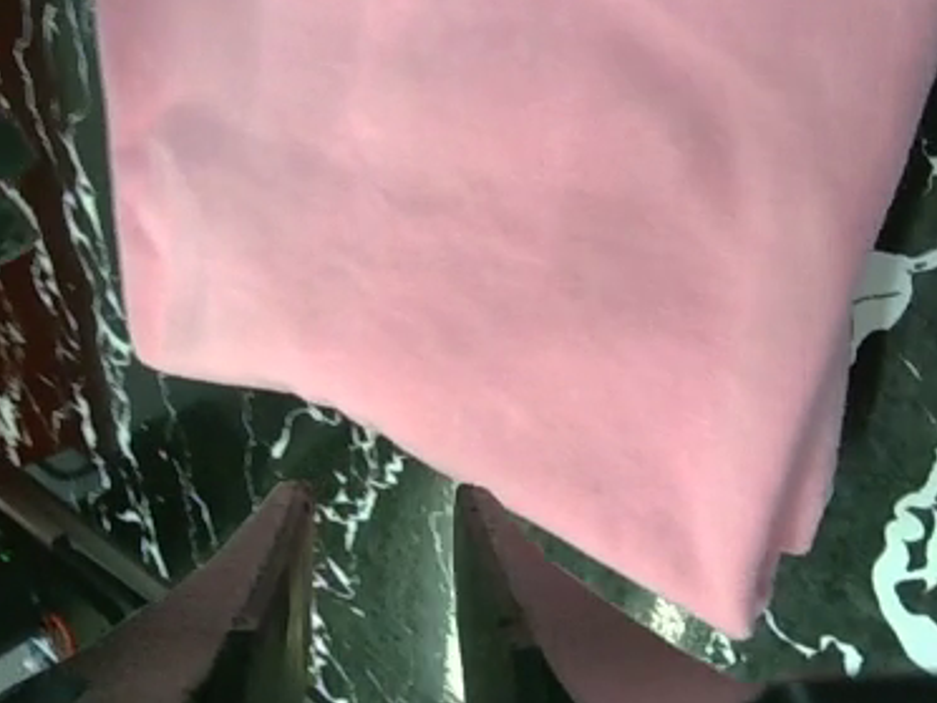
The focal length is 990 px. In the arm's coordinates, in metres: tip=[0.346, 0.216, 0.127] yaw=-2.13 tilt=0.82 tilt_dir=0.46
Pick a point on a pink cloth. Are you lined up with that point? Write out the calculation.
Pink cloth: at (520, 69)
Where the gripper would land if lowered vertically: (619, 348)
Error right in the picture ≈ -0.035 m
Error up in the picture ≈ 0.049 m
Picture right, in the arm's axes = (cos(yaw), sin(yaw)) = (cos(-2.13), sin(-2.13)) = (-0.531, -0.848)
Picture up, in the arm's axes = (-sin(yaw), cos(yaw)) = (0.848, -0.531)
Move = error right × picture right + error up × picture up = -0.035 × (-0.531, -0.848) + 0.049 × (0.848, -0.531) = (0.060, 0.004) m
Target = tip + move = (0.346, 0.216) + (0.060, 0.004) = (0.406, 0.220) m
Distance to move = √(0.060² + 0.004²) = 0.060 m
Lined up (within 0.02 m)? 0.060 ≥ 0.02, so no
